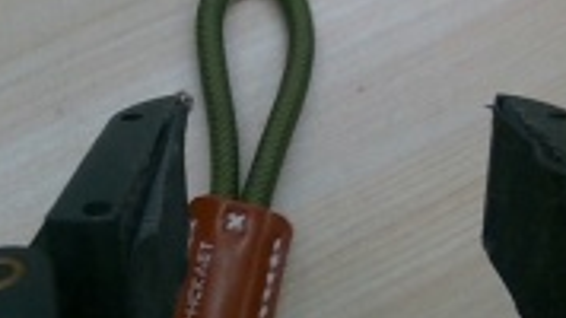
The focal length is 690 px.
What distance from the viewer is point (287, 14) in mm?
177

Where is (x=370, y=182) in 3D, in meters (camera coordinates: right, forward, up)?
(0.022, 0.173, -0.006)

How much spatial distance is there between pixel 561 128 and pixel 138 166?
0.181 ft

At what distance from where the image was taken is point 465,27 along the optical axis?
0.18 metres

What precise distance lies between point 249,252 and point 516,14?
0.10m

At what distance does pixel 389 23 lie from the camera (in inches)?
7.20

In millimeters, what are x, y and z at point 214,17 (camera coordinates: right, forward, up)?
(-17, 172, 36)

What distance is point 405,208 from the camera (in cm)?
17.2

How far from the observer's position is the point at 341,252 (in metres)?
0.17

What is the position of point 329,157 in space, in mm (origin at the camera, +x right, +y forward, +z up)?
(12, 173, 1)

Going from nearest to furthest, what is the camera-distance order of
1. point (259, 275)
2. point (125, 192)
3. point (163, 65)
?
point (125, 192), point (259, 275), point (163, 65)

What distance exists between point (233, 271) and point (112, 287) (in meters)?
0.08

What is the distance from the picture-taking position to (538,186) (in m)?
0.09

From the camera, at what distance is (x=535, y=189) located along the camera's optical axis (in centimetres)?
8.9

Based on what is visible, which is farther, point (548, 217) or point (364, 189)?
point (364, 189)

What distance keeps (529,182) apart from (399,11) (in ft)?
0.34

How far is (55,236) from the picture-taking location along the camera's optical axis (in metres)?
0.07

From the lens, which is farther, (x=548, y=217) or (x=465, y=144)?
(x=465, y=144)

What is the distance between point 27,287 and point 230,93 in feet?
0.36

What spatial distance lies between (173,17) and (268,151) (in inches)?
1.75

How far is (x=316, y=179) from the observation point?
17.2 centimetres

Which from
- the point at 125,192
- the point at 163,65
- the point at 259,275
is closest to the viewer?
the point at 125,192
